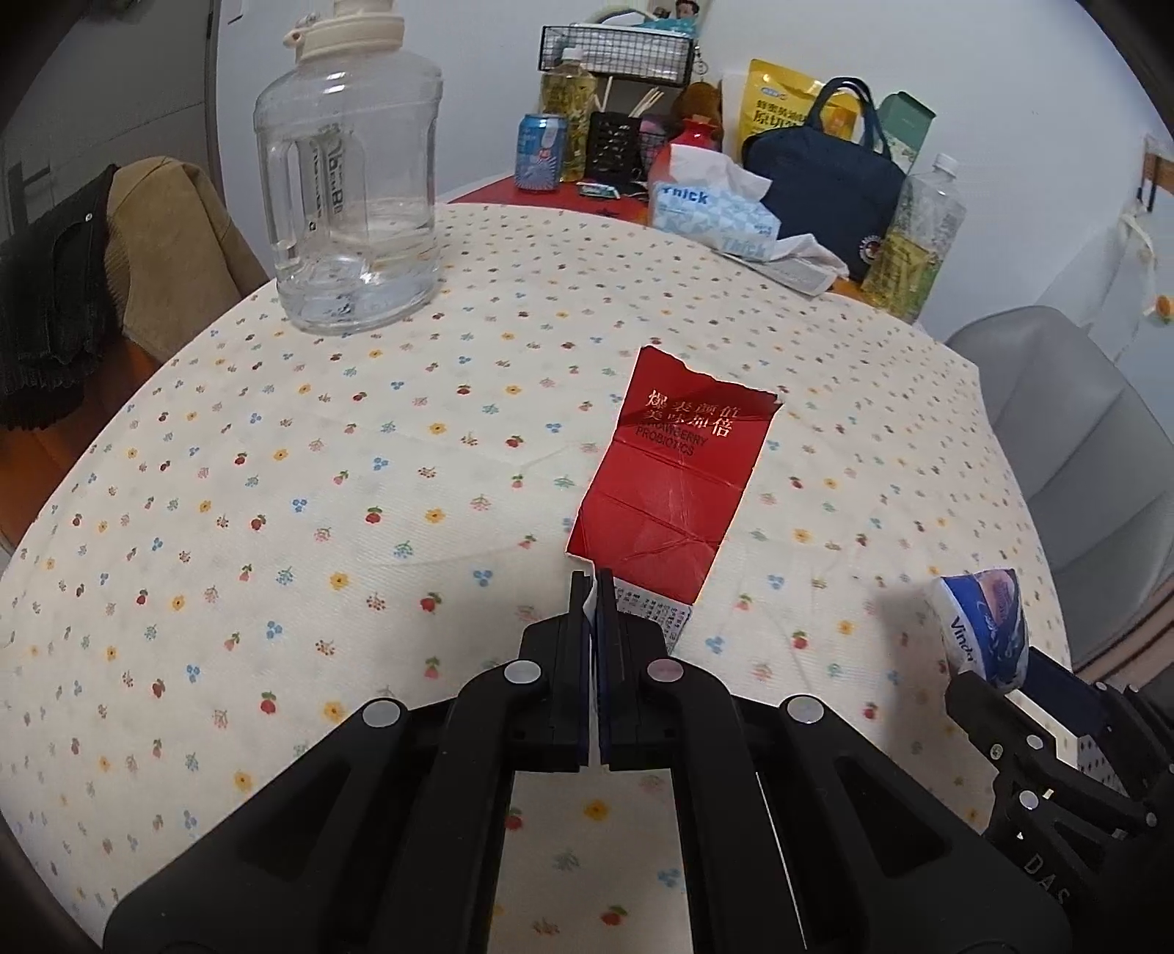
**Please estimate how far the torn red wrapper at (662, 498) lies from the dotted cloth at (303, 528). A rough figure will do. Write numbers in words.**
fourteen centimetres

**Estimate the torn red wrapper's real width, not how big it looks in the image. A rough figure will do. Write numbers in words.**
five centimetres

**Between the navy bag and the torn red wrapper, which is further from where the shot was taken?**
the navy bag

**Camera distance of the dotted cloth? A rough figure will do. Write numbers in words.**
sixteen centimetres

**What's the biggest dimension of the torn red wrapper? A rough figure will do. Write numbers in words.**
seven centimetres

